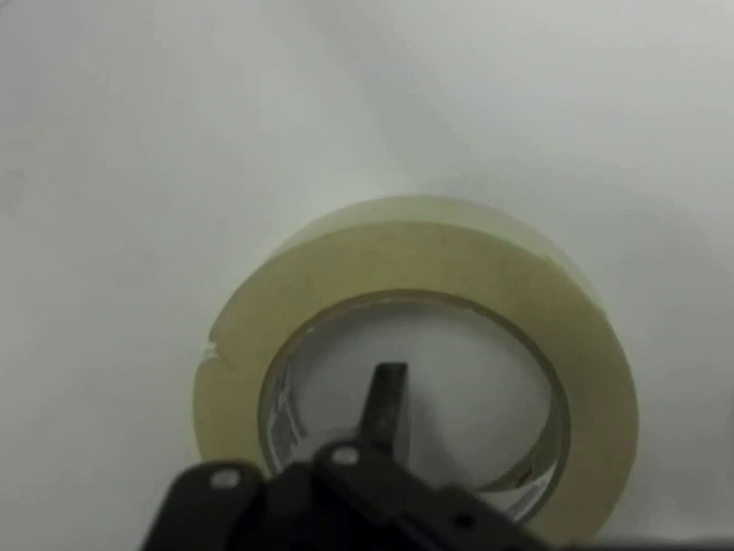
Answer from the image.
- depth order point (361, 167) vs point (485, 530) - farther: point (361, 167)
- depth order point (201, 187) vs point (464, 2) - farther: point (201, 187)
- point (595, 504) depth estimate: 18.3 centimeters
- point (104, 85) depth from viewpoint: 18.2 centimeters
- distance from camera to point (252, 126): 18.0 centimeters
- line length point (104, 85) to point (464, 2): 9.1 centimeters
